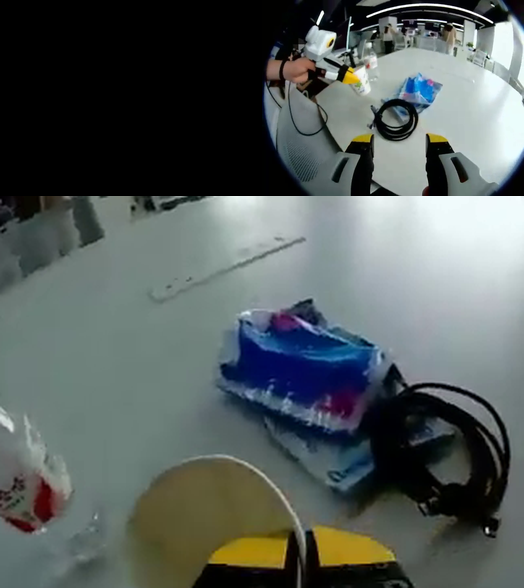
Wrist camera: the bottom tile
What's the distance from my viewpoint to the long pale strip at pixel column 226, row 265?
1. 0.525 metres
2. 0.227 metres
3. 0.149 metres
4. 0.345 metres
1. 0.525 metres
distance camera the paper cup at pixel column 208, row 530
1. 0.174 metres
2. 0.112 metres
2. 0.112 metres
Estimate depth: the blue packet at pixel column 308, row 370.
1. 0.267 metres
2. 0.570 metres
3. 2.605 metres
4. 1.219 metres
1. 0.267 metres
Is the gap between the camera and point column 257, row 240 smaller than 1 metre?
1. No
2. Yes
2. Yes
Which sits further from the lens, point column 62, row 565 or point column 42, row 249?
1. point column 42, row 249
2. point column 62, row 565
1. point column 42, row 249
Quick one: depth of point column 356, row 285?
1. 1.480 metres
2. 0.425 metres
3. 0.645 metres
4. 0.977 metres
2. 0.425 metres
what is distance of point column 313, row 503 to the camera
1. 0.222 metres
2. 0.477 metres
1. 0.222 metres
